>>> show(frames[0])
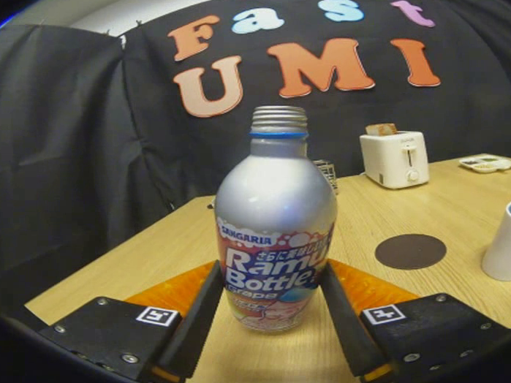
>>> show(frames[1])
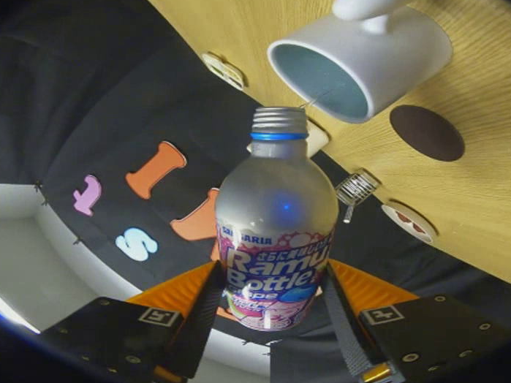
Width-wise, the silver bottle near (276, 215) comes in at 0.059 m.
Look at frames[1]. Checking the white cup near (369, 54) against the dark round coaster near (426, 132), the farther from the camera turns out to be the dark round coaster.
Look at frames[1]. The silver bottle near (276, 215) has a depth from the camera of 0.100 m.
